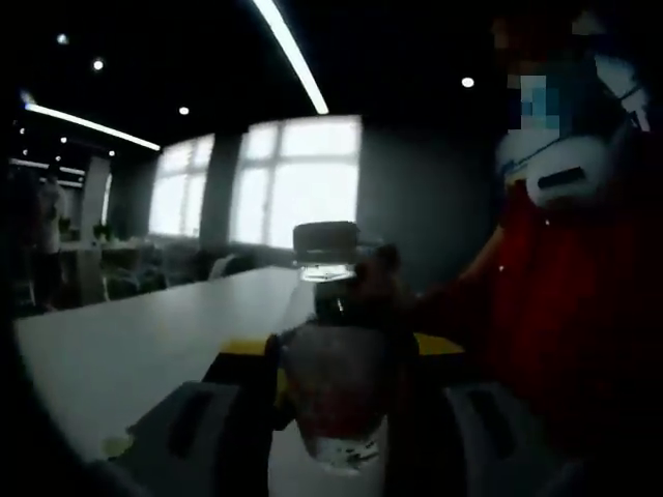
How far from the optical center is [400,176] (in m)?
2.42

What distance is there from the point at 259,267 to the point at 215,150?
2033 mm

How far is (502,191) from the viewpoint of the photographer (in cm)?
186.2

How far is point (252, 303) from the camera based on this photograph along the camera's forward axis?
40.35 inches

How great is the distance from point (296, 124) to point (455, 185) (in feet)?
7.22

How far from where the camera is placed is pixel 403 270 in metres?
2.42

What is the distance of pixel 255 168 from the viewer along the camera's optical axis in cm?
277.3

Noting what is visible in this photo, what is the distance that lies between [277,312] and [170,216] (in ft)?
11.66

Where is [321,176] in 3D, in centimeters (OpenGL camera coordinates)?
(-22.6, 81.0, -261.5)

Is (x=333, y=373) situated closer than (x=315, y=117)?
Yes

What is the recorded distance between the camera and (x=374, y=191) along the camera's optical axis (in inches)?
97.95

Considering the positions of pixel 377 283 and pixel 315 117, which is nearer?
pixel 377 283

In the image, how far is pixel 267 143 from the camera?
2741 millimetres

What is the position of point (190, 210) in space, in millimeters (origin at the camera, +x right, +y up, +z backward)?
(-2467, 522, -2983)

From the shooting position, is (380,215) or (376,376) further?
(380,215)

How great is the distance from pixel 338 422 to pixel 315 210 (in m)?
2.62

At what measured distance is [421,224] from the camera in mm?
2377
